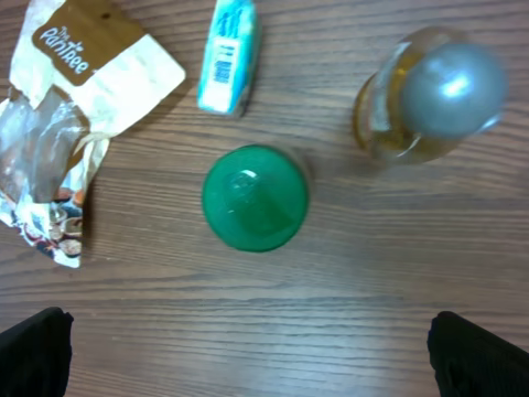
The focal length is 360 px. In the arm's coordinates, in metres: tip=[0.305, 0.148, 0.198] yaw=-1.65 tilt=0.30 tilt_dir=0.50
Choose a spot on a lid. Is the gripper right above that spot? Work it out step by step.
Lid: at (256, 188)
Going straight down, the gripper lands at: (293, 219)
Offset right in the picture ≈ -0.022 m
Offset up in the picture ≈ 0.017 m
Picture right, in the arm's axes = (cos(yaw), sin(yaw)) = (cos(-1.65), sin(-1.65)) = (-0.079, -0.997)
Picture up, in the arm's axes = (-sin(yaw), cos(yaw)) = (0.997, -0.079)
Move = offset right * picture right + offset up * picture up = -0.022 * (-0.079, -0.997) + 0.017 * (0.997, -0.079) = (0.019, 0.021) m
Goal = tip + move = (0.305, 0.148) + (0.019, 0.021) = (0.324, 0.169) m
Distance to move = sqrt(0.019^2 + 0.021^2) = 0.028 m
Lined up (within 0.02 m)? 0.028 >= 0.02, so no
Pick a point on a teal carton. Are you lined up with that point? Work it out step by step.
Teal carton: at (234, 33)
Going straight down, the gripper lands at: (293, 219)
Offset right in the picture ≈ -0.044 m
Offset up in the picture ≈ 0.114 m
Picture right, in the arm's axes = (cos(yaw), sin(yaw)) = (cos(-1.65), sin(-1.65)) = (-0.079, -0.997)
Picture up, in the arm's axes = (-sin(yaw), cos(yaw)) = (0.997, -0.079)
Move = offset right * picture right + offset up * picture up = -0.044 * (-0.079, -0.997) + 0.114 * (0.997, -0.079) = (0.117, 0.035) m
Goal = tip + move = (0.305, 0.148) + (0.117, 0.035) = (0.422, 0.183) m
Distance to move = sqrt(0.117^2 + 0.035^2) = 0.122 m
Lined up (within 0.02 m)? 0.122 >= 0.02, so no
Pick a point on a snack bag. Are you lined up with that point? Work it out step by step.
Snack bag: at (94, 73)
Going straight down, the gripper lands at: (293, 219)
Offset right in the picture ≈ -0.149 m
Offset up in the picture ≈ 0.092 m
Picture right, in the arm's axes = (cos(yaw), sin(yaw)) = (cos(-1.65), sin(-1.65)) = (-0.079, -0.997)
Picture up, in the arm's axes = (-sin(yaw), cos(yaw)) = (0.997, -0.079)
Move = offset right * picture right + offset up * picture up = -0.149 * (-0.079, -0.997) + 0.092 * (0.997, -0.079) = (0.103, 0.141) m
Goal = tip + move = (0.305, 0.148) + (0.103, 0.141) = (0.408, 0.289) m
Distance to move = sqrt(0.103^2 + 0.141^2) = 0.175 m
Lined up (within 0.02 m)? 0.175 >= 0.02, so no
